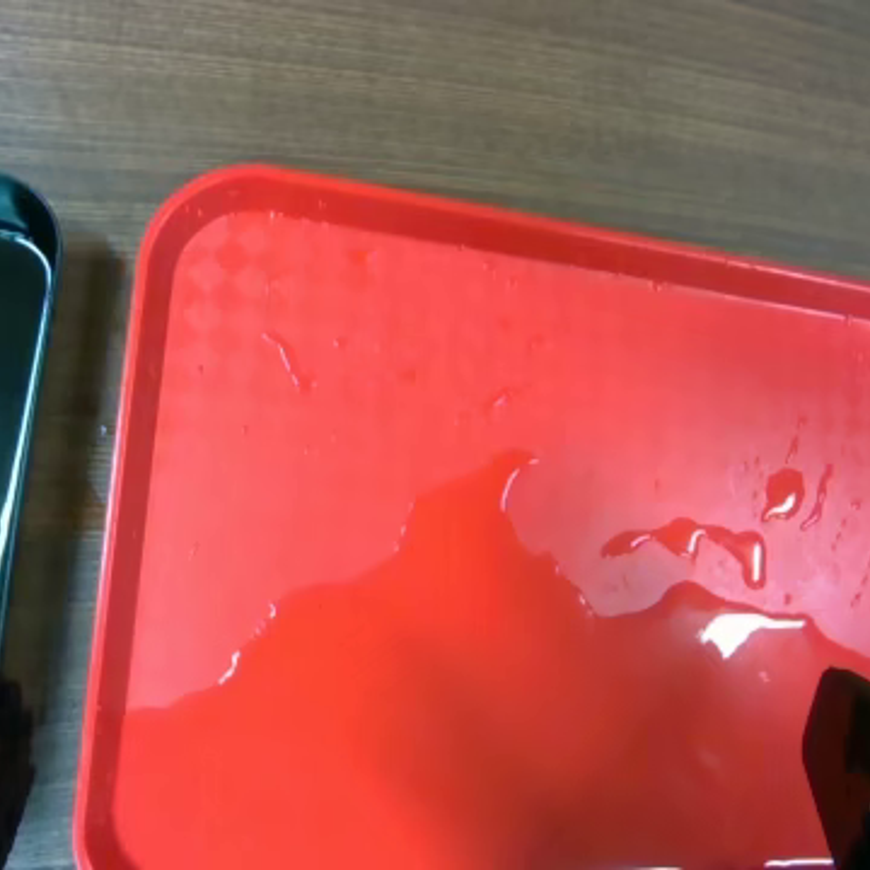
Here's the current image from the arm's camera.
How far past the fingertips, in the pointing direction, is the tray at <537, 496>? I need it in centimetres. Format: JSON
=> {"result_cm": 23.1}
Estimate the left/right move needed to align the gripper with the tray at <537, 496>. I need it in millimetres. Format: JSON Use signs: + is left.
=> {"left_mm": -53}
